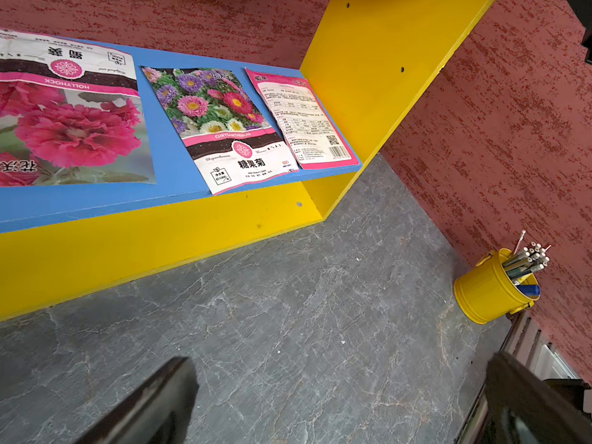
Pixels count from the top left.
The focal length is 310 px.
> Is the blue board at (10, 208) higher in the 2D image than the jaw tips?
Yes
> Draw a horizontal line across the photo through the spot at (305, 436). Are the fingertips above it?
Yes
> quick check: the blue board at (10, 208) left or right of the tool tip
Left
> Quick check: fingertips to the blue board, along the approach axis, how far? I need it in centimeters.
11.6 centimetres
